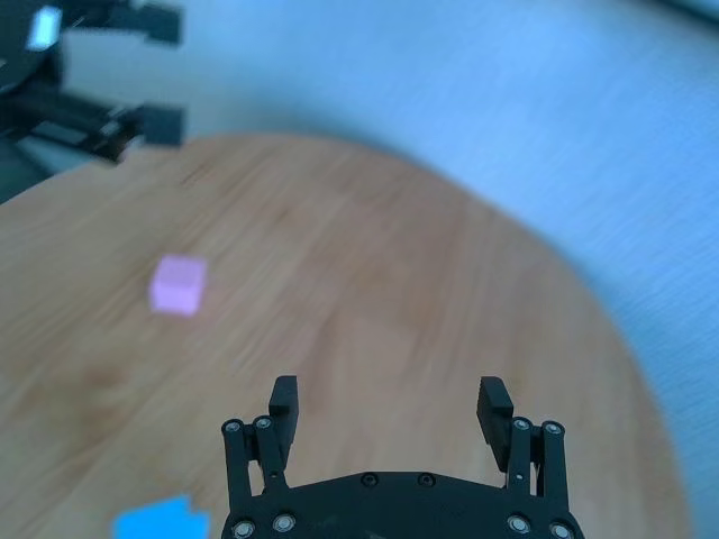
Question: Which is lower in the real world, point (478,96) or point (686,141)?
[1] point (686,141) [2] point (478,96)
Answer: 2

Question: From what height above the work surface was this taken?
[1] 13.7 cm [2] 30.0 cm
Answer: 2

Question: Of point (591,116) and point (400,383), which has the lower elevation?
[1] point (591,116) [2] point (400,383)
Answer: 2

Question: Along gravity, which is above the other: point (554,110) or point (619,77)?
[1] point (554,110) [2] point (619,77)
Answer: 2

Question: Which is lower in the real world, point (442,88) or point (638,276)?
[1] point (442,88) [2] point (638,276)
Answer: 2

